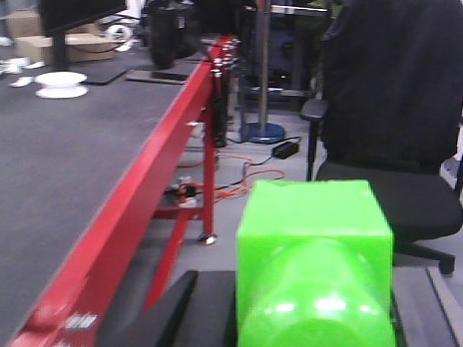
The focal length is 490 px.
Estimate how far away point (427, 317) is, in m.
0.093
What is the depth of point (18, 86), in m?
1.233
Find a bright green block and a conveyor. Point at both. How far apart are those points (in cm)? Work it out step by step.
Bright green block: pixel (314, 293), depth ~ 8.2 cm
Conveyor: pixel (65, 165), depth ~ 86.0 cm
Gap across the image ~ 41.4 cm
Depth gap = 86.0 - 8.2 = 77.8 cm
Total distance = sqrt(gap across the image**2 + depth gap**2) = sqrt(41.4**2 + 77.8**2) = 88.1 cm
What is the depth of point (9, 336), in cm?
49.7
